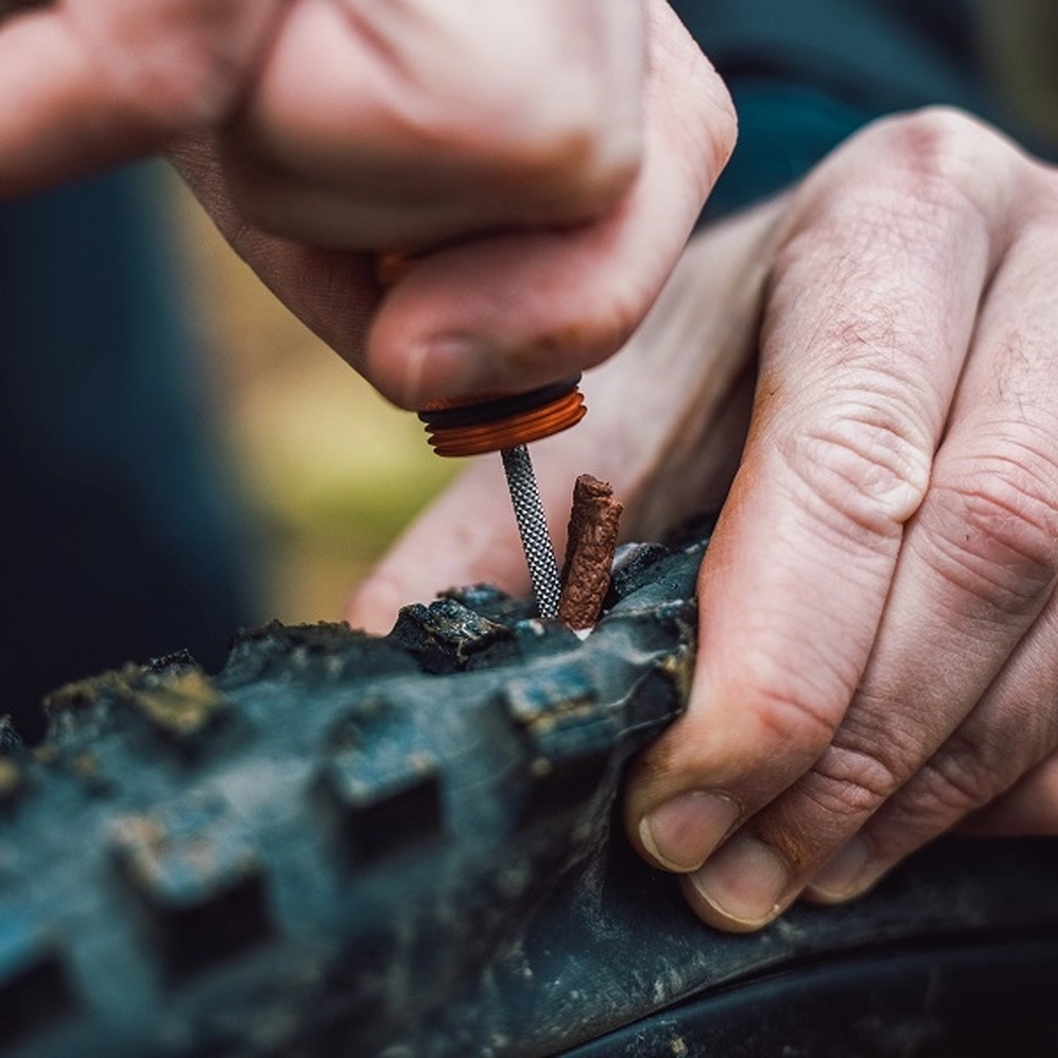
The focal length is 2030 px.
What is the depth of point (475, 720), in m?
0.223
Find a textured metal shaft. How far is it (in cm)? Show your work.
Pixel: (533, 529)
Edges: (514, 448), (552, 616)
Size in the image = sqrt((552 - 514)**2 + (616 - 448)**2) = 172 px
Real size ~ 2.3 cm
Depth = focal length * real size / size in the image = 2030 * 2.3 / 172 = 27.1 cm
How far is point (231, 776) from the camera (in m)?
0.212
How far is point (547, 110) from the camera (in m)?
0.208
